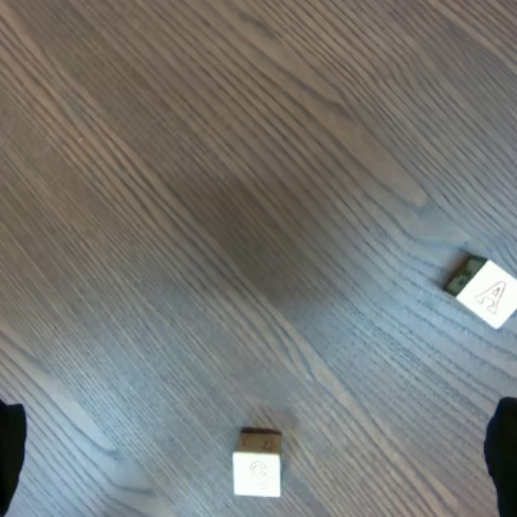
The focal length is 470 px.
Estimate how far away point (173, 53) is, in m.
0.314
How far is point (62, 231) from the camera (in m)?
0.337
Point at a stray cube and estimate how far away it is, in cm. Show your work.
Location: (256, 457)
Edge pixels: (233, 463), (279, 464)
Size in the image = sqrt((279 - 233)^2 + (464 - 463)^2) = 46 px
Actual size ≈ 3.0 cm
Depth = focal length * actual size / size in the image = 470 * 3.0 / 46 = 30.7 cm
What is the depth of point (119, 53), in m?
0.320
